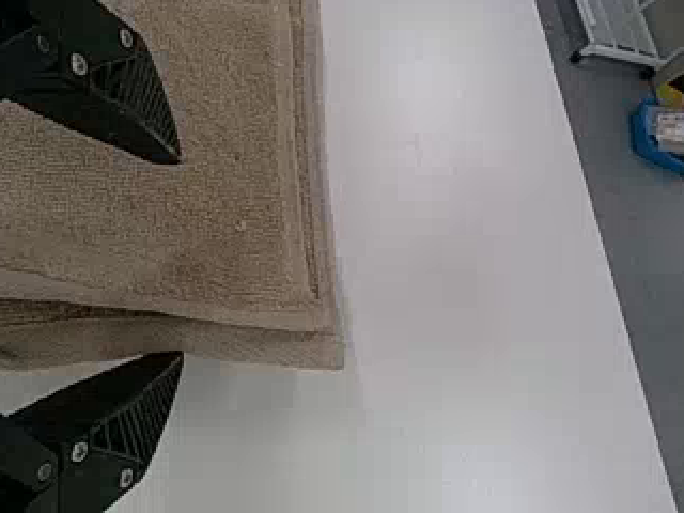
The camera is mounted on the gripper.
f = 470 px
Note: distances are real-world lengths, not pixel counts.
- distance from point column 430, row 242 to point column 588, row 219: 5 inches
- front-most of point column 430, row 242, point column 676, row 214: Point column 430, row 242
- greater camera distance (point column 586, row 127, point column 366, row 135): Point column 586, row 127
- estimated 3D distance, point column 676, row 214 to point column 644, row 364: 26 inches
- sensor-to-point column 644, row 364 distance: 55 inches
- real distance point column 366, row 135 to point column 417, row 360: 6 inches
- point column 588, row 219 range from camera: 13 inches
